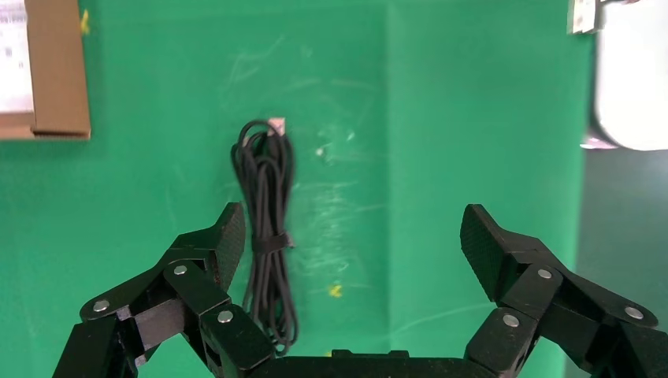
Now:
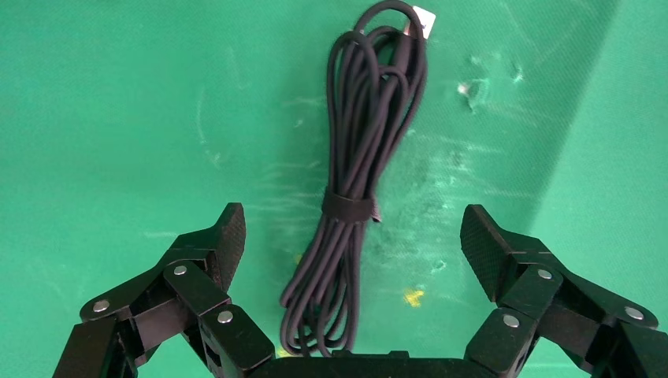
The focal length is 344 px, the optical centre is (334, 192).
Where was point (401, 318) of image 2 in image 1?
[332, 307]
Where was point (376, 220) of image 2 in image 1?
[292, 247]
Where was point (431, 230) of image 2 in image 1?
[330, 243]
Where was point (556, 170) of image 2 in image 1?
[394, 185]
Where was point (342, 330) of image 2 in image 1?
[291, 324]
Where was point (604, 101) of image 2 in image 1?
[407, 136]
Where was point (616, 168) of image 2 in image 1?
[431, 173]
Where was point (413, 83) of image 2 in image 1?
[282, 159]
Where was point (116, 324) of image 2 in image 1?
on the gripper
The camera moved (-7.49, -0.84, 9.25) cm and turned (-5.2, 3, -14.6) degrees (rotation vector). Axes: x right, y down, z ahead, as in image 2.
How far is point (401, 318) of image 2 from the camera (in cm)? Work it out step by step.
Match in image 1: (332, 307)
Lens distortion: small
With the camera's turn undone = (332, 307) rotated by (5.2, -3, 14.6) degrees = (290, 268)
Parallax in x = 290 − 401 = -111 px
Pixels from centre = 290 − 334 = -44 px
Depth = (focal length × move right − pixels from centre × move ahead) / parallax = (344 × (-7.49) − (-44) × 9.25) / (-111) = (-2576.56 − (-407)) / (-111) = -2169.56 / (-111) = 19.5 cm
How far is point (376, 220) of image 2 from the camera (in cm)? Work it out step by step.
Match in image 1: (292, 247)
Lens distortion: small
With the camera's turn undone = (292, 247) rotated by (5.2, -3, 14.6) degrees = (266, 201)
Parallax in x = 266 − 376 = -110 px
Pixels from centre = 266 − 334 = -68 px
Depth = (focal length × move right − pixels from centre × move ahead) / parallax = (344 × (-7.49) − (-68) × 9.25) / (-110) = (-2576.56 − (-629)) / (-110) = -1947.56 / (-110) = 17.7 cm
